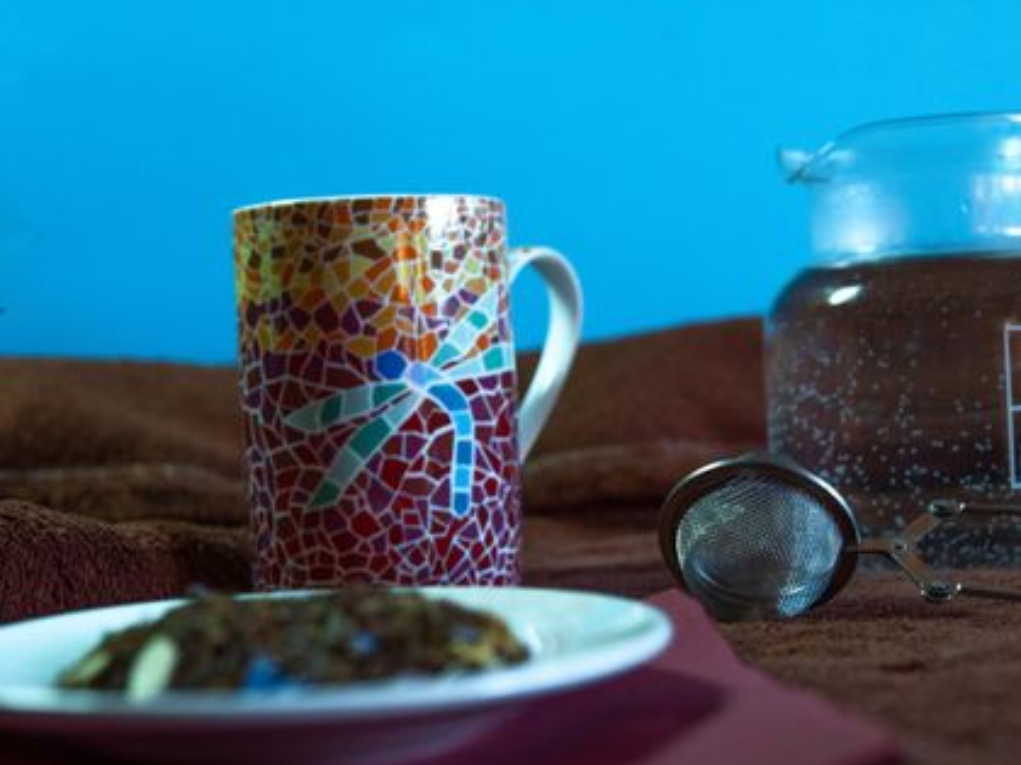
What would you say the width of the mosaic patterned mug located at x=390, y=389 is? Measure in millimeters. Roughly is fine. Answer: 98 millimetres
The mug handle: how long? Measure in millimeters. Roughly is fine. Answer: 62 millimetres
Distance of the glass jar from the lens? Measure in millimeters. Roughly is fine. Answer: 718 millimetres
Tell me the distance from the camera to the mug handle. Measure in millimeters. Roughly is fine. Answer: 739 millimetres
How far away from the viewer does the mosaic patterned mug located at x=390, y=389 sit? Measure in millimeters. Roughly is fine. Answer: 639 millimetres
